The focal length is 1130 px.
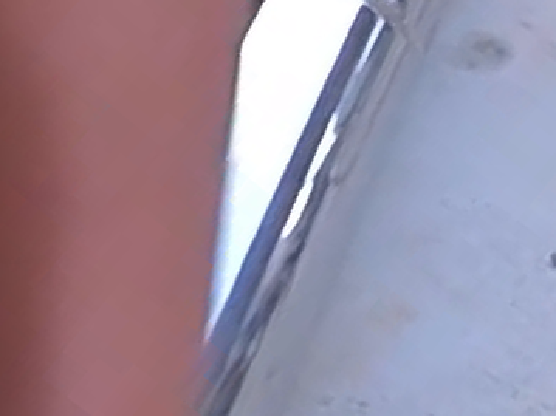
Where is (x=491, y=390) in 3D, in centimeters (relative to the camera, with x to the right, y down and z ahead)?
(8.7, 7.3, 45.4)

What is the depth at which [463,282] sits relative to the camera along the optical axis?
0.480m

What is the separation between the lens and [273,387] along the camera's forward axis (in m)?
0.460

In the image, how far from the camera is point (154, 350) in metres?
0.243

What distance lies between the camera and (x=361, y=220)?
49.2 cm

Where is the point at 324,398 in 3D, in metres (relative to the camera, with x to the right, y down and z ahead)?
(0.020, 0.075, 0.456)

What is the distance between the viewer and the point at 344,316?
0.469 m

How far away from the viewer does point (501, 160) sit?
1.673ft

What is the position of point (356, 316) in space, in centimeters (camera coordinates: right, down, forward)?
(3.3, 4.4, 46.9)

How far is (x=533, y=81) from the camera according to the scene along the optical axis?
532mm

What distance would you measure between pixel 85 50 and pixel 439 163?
0.292m

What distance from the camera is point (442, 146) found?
51.3 centimetres

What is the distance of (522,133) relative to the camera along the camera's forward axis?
51.6 centimetres
